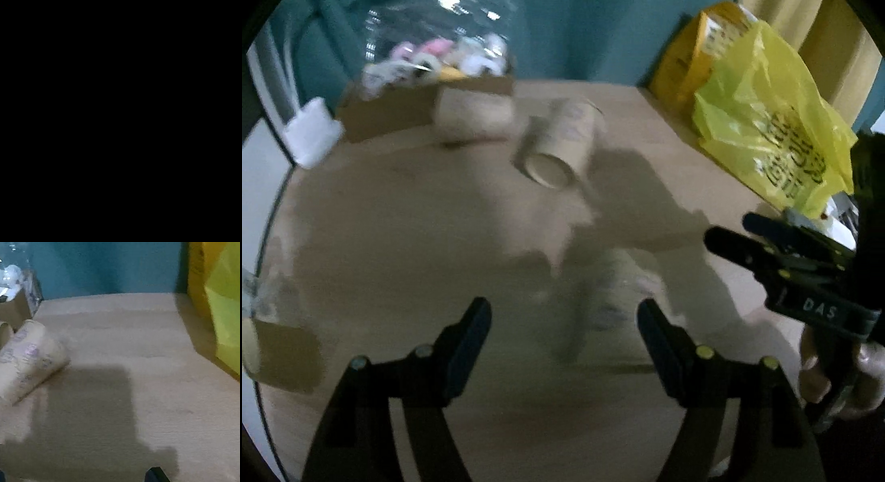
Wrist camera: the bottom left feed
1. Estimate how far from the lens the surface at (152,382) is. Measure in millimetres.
249
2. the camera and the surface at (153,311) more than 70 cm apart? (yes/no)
No.
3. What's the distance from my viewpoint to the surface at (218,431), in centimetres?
19.8
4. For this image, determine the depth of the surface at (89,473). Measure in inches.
6.9
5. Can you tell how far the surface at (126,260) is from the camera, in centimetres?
37.3
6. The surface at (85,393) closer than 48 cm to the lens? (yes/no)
Yes.
